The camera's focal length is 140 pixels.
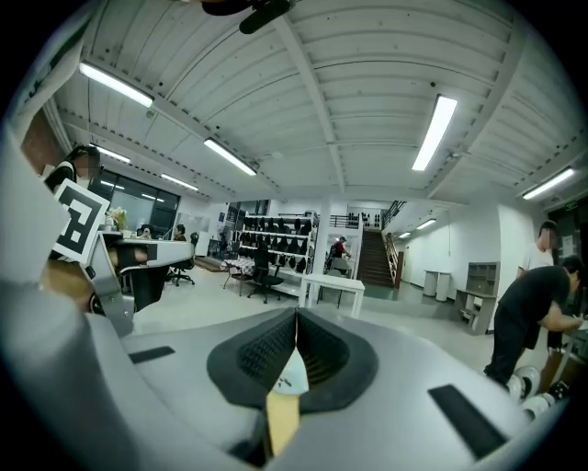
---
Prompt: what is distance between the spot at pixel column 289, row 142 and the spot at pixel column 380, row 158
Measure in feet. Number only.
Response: 5.4

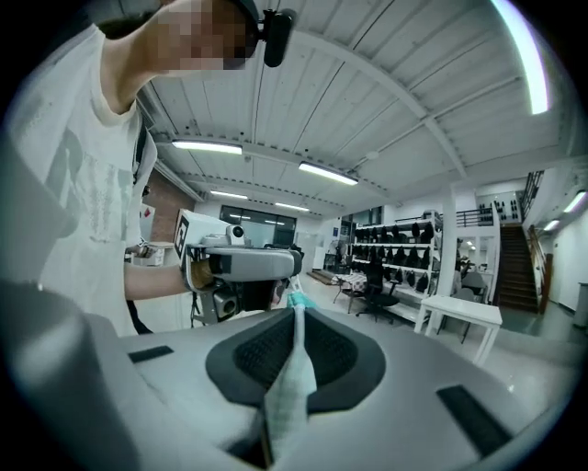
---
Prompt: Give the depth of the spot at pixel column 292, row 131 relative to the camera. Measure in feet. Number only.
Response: 6.2

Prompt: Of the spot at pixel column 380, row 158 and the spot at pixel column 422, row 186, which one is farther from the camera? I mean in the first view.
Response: spot at pixel column 422, row 186

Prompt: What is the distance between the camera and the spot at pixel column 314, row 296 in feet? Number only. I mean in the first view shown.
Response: 10.4

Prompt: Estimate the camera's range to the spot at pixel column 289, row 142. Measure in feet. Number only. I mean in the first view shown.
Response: 7.0

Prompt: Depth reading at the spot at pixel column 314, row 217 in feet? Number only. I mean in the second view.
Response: 19.1

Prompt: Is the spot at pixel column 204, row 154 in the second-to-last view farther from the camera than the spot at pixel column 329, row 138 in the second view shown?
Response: Yes

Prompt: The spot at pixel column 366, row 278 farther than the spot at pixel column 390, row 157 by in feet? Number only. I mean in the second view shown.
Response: 2.3

